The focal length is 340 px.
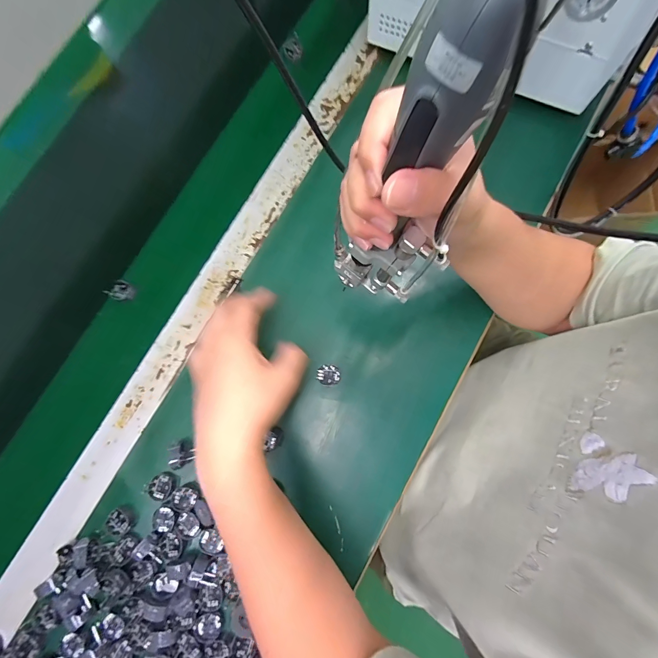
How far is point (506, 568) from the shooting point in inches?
9.76

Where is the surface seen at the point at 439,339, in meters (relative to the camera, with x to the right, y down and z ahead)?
(0.140, 0.014, 0.431)

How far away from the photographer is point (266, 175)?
457 millimetres

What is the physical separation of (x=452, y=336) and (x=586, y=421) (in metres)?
0.172

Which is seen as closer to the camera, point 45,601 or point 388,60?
point 45,601

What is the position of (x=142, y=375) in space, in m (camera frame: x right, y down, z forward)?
(-0.229, 0.057, 0.413)

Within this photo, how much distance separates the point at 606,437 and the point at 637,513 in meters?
0.066

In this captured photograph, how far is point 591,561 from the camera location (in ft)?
0.666

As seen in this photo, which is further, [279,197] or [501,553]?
[279,197]

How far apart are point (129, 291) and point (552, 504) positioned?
19.78 inches

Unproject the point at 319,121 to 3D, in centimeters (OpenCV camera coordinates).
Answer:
(-1.3, -28.5, 47.0)

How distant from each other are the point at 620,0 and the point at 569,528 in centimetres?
47.0

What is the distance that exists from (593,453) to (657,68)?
437mm

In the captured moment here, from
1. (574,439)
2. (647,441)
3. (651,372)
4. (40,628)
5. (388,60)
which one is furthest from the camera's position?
(388,60)

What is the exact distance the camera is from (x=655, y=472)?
0.670ft

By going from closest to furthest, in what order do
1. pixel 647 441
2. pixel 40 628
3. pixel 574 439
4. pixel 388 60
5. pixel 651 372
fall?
pixel 647 441 < pixel 651 372 < pixel 574 439 < pixel 40 628 < pixel 388 60

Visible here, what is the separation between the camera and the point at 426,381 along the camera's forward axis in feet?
1.412

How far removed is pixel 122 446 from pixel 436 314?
16.27 inches

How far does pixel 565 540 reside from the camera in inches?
8.92

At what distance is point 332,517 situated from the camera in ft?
1.222

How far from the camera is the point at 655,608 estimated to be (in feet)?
0.546

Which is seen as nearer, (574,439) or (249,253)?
(574,439)

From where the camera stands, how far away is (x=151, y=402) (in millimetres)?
405
